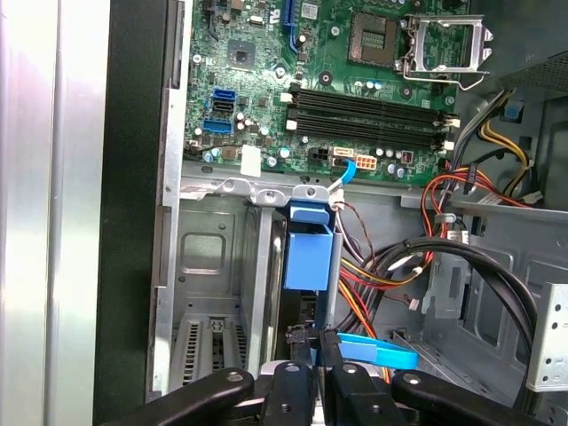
spatial distance the disk located at 309,257 to the processor socket located at 444,36 (inches): 10.6
the spot at pixel 227,354 camera depth (inches): 9.7
the processor socket located at 444,36 camera range (inches): 12.3
the disk located at 309,257 distance from viewpoint (inches): 6.4
the green motherboard located at 265,89 z-depth (inches): 11.4
the spot at pixel 18,261 camera range (inches): 11.1
